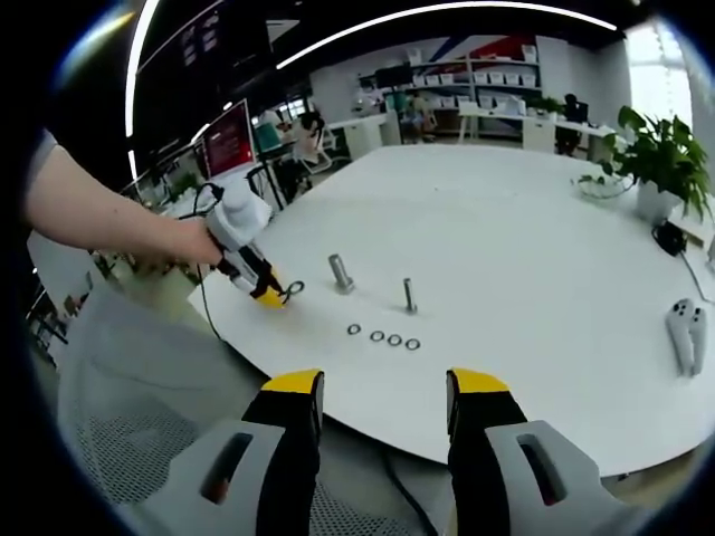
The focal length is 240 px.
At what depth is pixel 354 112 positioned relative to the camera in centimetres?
463.0

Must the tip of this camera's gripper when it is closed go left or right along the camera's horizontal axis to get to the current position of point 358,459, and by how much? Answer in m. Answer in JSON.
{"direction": "left", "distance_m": 0.031}

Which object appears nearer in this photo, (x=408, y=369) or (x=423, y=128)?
(x=408, y=369)

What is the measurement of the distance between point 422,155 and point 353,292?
0.79 metres

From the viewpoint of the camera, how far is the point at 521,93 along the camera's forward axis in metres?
3.08

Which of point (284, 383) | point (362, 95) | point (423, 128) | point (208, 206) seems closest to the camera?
point (284, 383)

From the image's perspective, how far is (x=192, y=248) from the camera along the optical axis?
23.6 cm

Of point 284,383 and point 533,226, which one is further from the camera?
point 533,226

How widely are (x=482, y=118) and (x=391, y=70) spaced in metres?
2.23

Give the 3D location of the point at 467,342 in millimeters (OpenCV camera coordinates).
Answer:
(114, 93, 270)

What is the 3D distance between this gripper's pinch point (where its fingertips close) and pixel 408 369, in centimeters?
15.2

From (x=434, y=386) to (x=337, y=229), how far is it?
16.56 inches

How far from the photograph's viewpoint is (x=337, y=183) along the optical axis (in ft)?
2.75

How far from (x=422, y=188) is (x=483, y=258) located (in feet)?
1.14

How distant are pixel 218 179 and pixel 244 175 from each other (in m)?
0.27

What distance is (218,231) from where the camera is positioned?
0.24 metres

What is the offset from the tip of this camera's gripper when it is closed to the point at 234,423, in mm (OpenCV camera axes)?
(-58, -4, -74)

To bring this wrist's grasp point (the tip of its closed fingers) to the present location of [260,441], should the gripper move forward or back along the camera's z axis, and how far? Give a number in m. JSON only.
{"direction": "back", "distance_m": 0.078}

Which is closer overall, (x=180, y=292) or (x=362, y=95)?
(x=180, y=292)

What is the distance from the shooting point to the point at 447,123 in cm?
434.2

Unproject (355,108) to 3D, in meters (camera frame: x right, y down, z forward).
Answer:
(-0.474, -3.672, 4.561)

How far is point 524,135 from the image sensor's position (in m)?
2.05

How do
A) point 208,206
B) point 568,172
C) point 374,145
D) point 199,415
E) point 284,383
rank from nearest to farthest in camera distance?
point 284,383
point 199,415
point 208,206
point 568,172
point 374,145

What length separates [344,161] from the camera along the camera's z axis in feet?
12.42

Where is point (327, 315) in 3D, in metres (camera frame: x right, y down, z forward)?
(-0.075, 0.074, 0.356)

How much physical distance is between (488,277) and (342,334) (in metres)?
0.24

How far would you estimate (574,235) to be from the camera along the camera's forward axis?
36.5 centimetres
